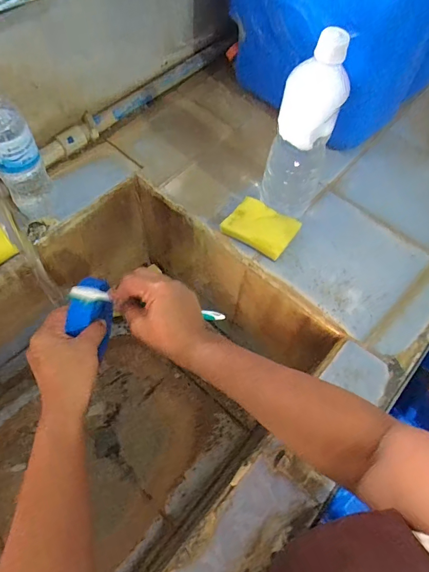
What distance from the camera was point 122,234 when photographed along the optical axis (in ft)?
2.38

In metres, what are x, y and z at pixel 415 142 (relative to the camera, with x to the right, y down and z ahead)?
(0.362, -0.258, 0.692)

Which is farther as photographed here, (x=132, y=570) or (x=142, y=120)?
(x=142, y=120)

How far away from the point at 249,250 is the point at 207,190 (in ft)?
0.45

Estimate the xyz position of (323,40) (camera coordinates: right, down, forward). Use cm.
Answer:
(11.2, -25.4, 39.8)

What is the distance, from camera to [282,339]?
648 millimetres

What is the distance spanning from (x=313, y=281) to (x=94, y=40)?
0.50 m

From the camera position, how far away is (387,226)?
24.22 inches

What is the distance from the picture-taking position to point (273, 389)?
0.37m

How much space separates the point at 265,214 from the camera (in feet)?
1.90

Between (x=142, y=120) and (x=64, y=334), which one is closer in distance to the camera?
(x=64, y=334)

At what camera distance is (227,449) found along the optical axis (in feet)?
2.38

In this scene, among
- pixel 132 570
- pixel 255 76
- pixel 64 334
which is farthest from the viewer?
pixel 255 76

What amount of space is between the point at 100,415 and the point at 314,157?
0.58m

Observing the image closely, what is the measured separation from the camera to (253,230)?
0.56 metres

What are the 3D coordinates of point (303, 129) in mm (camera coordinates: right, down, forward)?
(107, -188, 462)

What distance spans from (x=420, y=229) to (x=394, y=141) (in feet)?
0.57

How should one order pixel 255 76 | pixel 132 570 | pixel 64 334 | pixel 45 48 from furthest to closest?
1. pixel 255 76
2. pixel 132 570
3. pixel 45 48
4. pixel 64 334

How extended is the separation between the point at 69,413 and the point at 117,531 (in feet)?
1.32

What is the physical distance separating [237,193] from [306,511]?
17.83 inches

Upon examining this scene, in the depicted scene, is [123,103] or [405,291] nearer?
[405,291]

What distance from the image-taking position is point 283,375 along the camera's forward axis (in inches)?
14.87

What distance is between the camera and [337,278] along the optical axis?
22.43 inches
